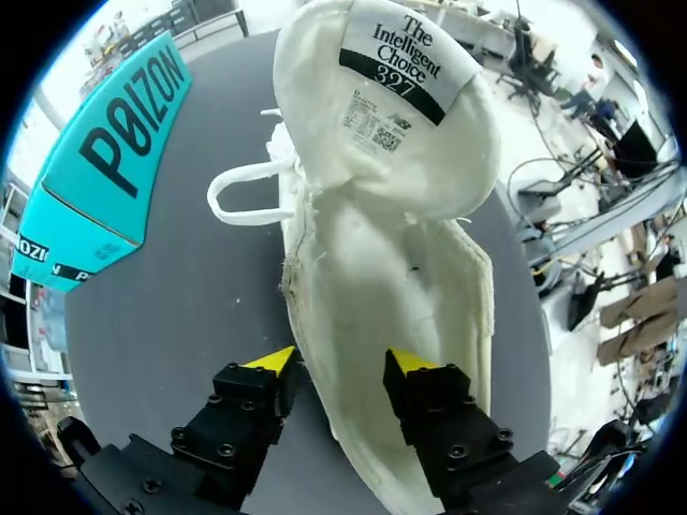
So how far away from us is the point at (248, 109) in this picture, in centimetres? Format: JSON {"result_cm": 23}
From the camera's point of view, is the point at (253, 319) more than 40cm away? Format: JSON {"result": false}
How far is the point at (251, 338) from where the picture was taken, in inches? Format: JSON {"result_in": 6}
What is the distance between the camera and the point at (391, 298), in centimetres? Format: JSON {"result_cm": 15}
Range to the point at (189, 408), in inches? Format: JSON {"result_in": 5}
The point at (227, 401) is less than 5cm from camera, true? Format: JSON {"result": false}
